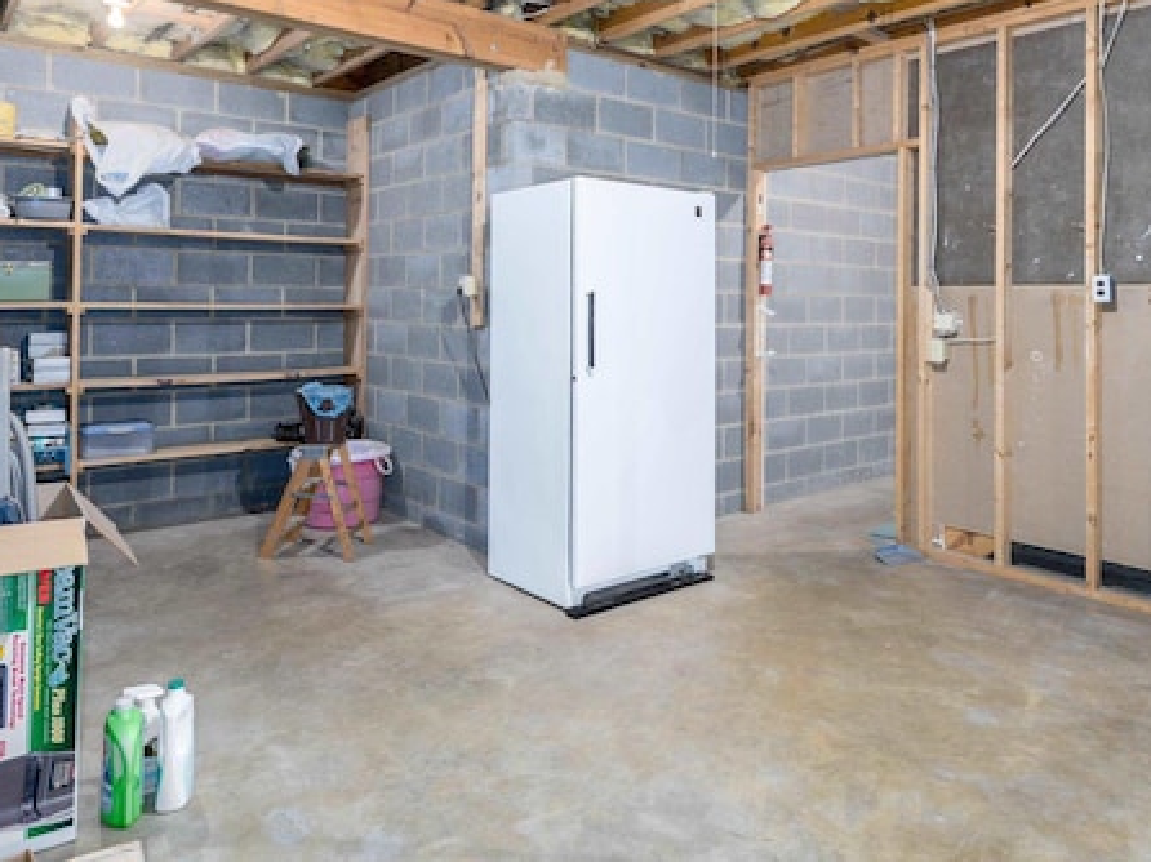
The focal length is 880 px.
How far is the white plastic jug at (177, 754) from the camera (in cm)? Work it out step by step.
Opposite edges: (180, 679), (174, 812)
Real size ≈ 33.8 cm
Size in pixels = √((180 − 174)² + (812 − 679)²) = 133 px
Distance = focal length × real size / size in pixels = 880 × 33.8 / 133 = 223.6 cm
